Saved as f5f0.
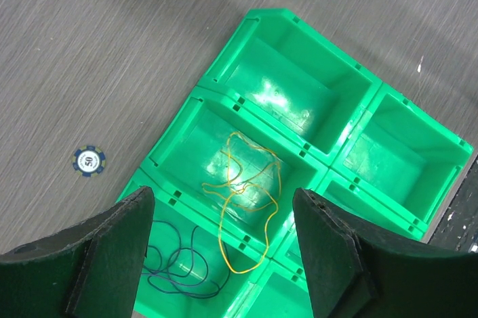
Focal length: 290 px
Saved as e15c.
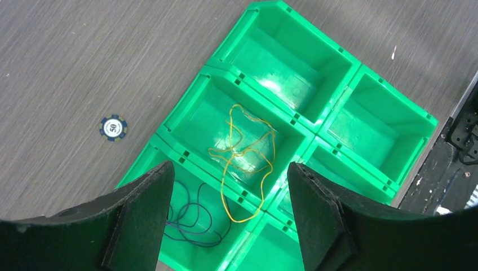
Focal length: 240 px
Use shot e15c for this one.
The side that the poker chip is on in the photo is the left.
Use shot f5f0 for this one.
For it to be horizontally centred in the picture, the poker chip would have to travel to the right.
